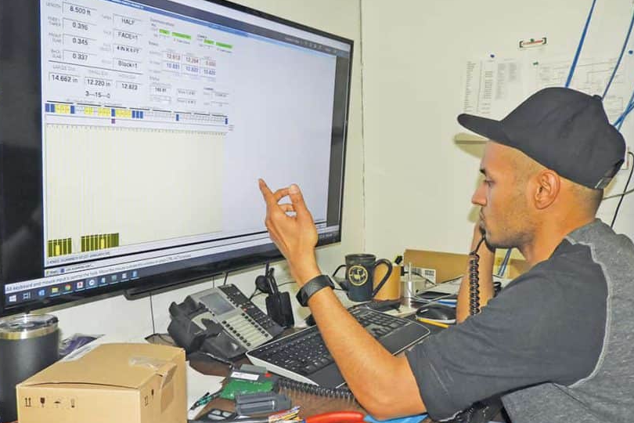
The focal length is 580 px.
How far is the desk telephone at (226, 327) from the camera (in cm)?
141.5
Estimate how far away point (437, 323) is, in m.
1.611
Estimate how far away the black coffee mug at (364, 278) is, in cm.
184.6
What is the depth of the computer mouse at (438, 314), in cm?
165.0
